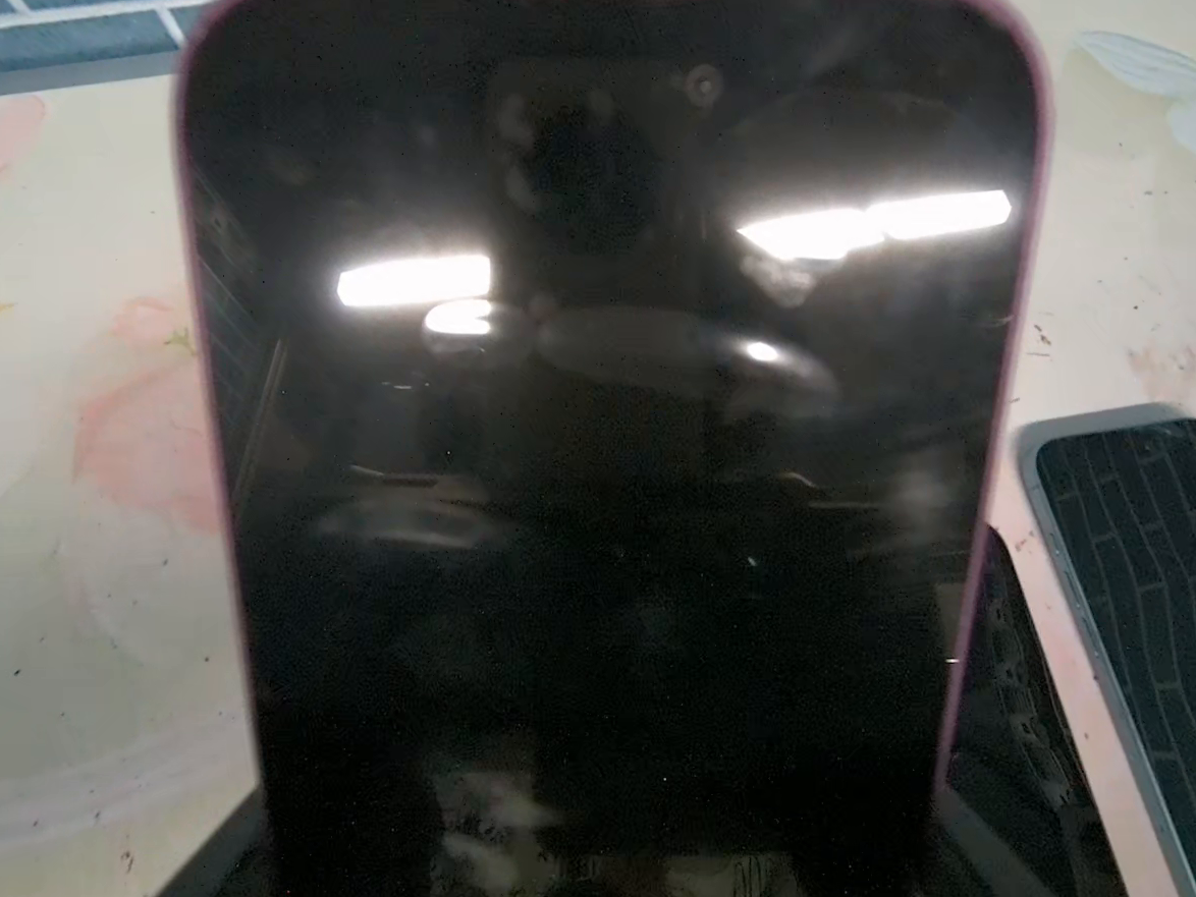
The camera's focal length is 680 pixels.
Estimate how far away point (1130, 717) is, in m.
0.213
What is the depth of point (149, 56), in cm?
36.6
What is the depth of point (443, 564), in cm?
6.3
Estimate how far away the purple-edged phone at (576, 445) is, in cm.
6.2
